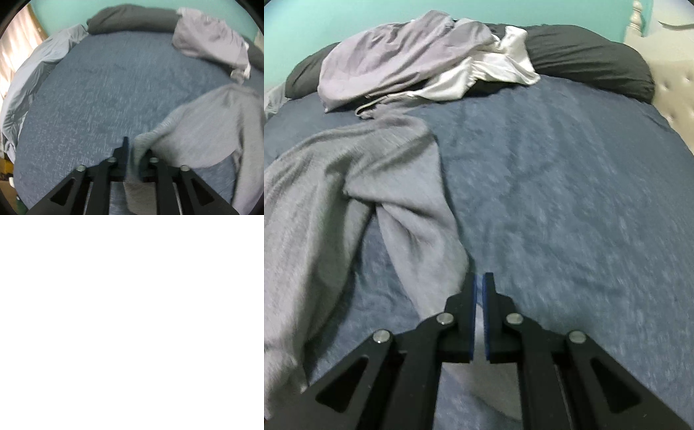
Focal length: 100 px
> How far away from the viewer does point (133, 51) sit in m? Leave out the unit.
0.401
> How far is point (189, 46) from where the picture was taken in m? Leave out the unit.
0.339
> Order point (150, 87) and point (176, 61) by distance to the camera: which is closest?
point (150, 87)
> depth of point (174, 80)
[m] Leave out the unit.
0.290
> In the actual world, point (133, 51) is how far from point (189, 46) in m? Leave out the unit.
0.262
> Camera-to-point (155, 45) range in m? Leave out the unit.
0.423
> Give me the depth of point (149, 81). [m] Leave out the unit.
0.295
